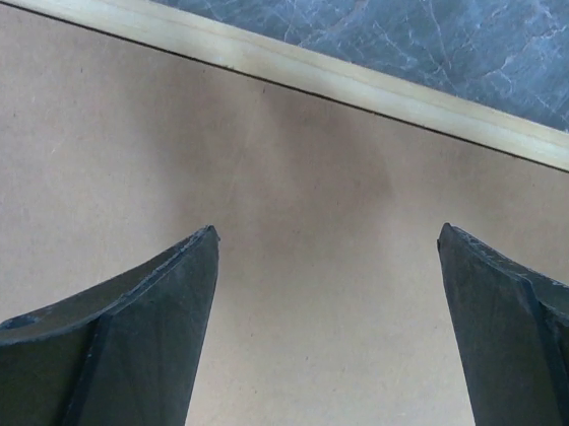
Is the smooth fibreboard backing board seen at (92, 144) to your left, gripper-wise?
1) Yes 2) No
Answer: 1) Yes
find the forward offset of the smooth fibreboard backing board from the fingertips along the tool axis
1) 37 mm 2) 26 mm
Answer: 1) 37 mm
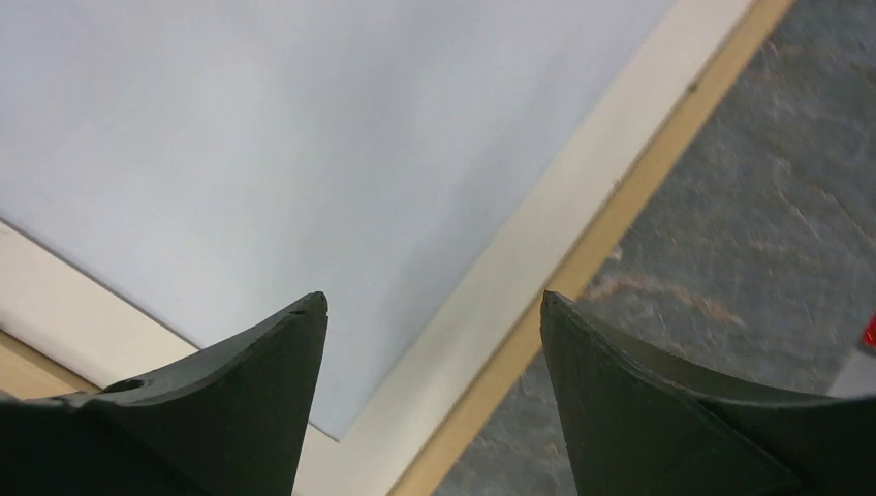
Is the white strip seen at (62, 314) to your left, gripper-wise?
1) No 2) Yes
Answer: 2) Yes
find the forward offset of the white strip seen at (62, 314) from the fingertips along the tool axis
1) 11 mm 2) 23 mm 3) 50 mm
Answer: 2) 23 mm
